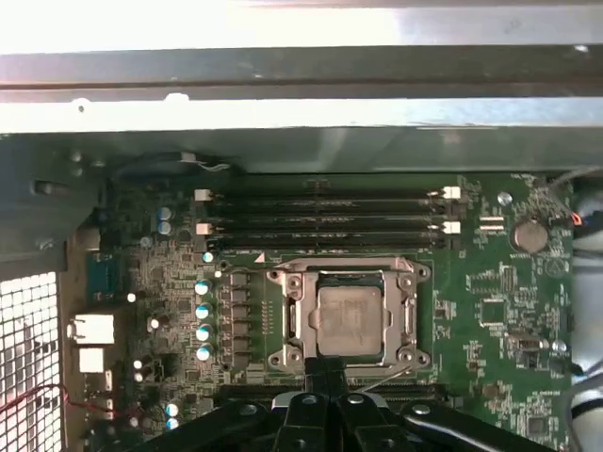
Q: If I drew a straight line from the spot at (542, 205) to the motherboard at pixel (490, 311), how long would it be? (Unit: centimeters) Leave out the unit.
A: 7.4
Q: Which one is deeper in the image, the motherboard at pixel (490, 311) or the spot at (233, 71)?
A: motherboard at pixel (490, 311)
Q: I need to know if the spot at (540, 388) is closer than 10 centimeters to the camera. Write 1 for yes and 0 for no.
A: 0
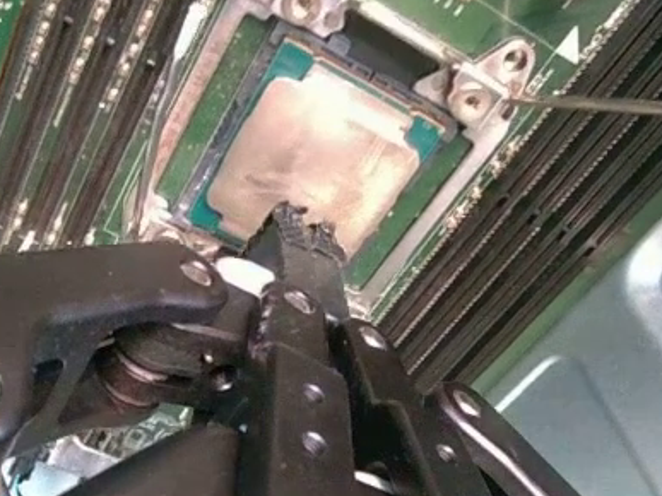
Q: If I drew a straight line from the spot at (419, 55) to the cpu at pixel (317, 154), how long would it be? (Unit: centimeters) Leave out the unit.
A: 3.2
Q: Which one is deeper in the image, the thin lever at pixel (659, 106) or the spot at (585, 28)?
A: spot at (585, 28)
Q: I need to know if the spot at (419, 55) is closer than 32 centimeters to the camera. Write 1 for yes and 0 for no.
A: 1
